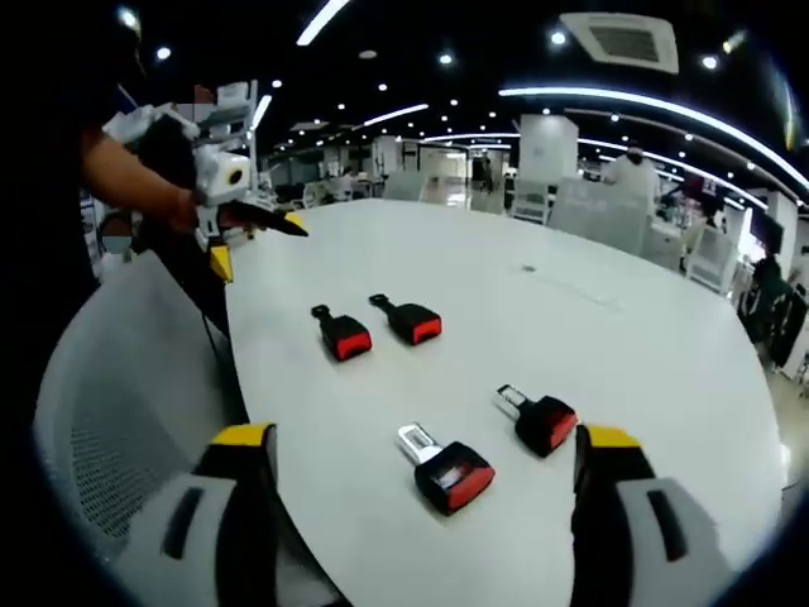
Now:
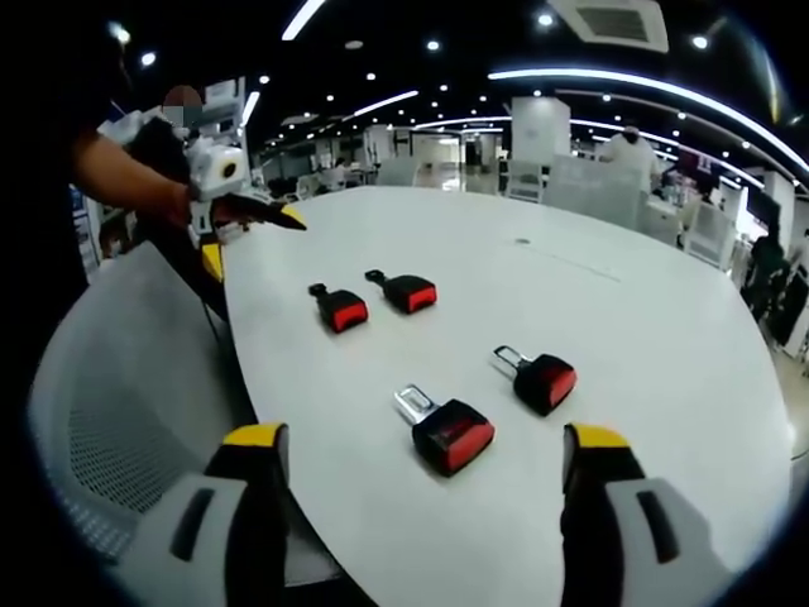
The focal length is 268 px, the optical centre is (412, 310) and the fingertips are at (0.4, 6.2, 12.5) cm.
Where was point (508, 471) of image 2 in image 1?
[507, 512]
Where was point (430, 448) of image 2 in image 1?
[432, 488]
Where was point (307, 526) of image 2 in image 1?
[307, 553]
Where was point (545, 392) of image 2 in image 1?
[546, 435]
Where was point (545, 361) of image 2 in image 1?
[548, 403]
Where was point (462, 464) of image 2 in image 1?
[462, 504]
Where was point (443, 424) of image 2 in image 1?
[445, 466]
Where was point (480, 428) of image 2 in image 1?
[481, 471]
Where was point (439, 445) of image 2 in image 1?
[441, 487]
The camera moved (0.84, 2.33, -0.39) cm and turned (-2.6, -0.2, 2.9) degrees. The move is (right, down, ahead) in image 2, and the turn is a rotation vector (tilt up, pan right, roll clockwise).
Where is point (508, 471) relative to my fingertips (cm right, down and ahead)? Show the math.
Same point in image 1: (507, 512)
Lens distortion: too large to triangulate
Depth ≈ 16.6 cm
Right of the camera ≈ 7.2 cm
Down from the camera ≈ 12.0 cm
From the fingertips = (right, down, depth) − fingertips = (7.2, 12.0, 16.6) − (0.4, 6.2, 12.5) = (6.8, 5.8, 4.1) cm
Is that point where the fingertips would close? no
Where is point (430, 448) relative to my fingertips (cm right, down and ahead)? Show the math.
Same point in image 1: (432, 488)
Lens distortion: too large to triangulate
Depth ≈ 17.2 cm
Right of the camera ≈ 1.2 cm
Down from the camera ≈ 9.7 cm
From the fingertips = (right, down, depth) − fingertips = (1.2, 9.7, 17.2) − (0.4, 6.2, 12.5) = (0.8, 3.5, 4.7) cm
Is that point where the fingertips would close? no
